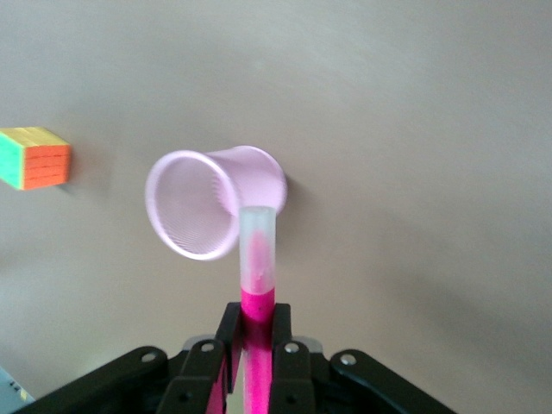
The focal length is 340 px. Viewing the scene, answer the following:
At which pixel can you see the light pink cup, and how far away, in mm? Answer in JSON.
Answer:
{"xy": [216, 202], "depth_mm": 360}

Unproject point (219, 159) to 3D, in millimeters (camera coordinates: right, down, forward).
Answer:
(-47, -40, 265)

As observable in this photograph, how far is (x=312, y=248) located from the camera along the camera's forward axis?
340 millimetres

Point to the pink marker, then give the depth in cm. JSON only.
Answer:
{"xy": [258, 258], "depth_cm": 13.8}

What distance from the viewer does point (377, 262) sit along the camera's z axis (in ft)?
1.039

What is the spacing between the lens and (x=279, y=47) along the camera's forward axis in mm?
303

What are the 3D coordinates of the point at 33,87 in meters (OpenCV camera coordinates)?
(-0.331, -0.166, 0.448)

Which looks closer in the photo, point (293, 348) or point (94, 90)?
point (293, 348)

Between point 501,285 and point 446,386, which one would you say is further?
point 446,386

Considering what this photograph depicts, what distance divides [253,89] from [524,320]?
0.315 meters

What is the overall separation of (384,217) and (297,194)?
8.5 centimetres

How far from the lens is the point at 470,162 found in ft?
0.867

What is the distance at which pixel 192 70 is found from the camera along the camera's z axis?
0.344 meters

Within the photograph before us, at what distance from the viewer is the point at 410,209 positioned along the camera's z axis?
0.293m

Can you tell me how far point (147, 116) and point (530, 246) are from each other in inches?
15.58

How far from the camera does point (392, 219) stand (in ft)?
0.987

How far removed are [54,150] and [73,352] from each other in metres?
0.361

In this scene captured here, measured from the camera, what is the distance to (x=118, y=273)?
0.475m

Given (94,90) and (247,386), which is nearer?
(247,386)
